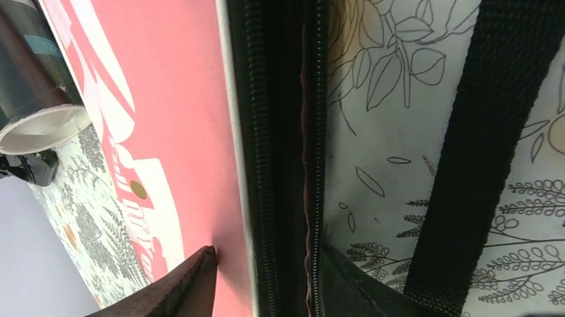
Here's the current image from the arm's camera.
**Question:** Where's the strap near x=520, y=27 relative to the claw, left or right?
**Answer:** right

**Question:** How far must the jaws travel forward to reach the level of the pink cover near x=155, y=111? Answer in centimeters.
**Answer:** 5.2

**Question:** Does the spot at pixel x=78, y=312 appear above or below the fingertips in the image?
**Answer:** below

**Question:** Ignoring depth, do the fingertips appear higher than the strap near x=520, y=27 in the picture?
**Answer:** no

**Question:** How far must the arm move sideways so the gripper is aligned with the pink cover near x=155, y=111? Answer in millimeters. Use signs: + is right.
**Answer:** -48

